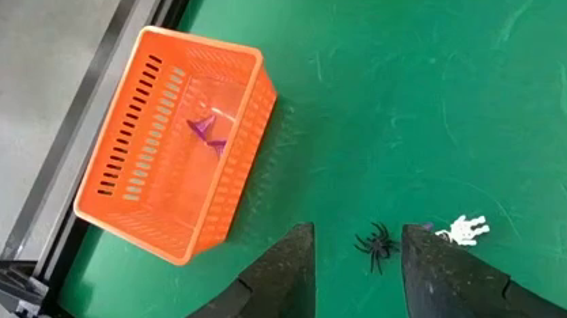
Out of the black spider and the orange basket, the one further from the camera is the orange basket.
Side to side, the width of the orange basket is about 115 mm.
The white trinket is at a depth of 275 mm.
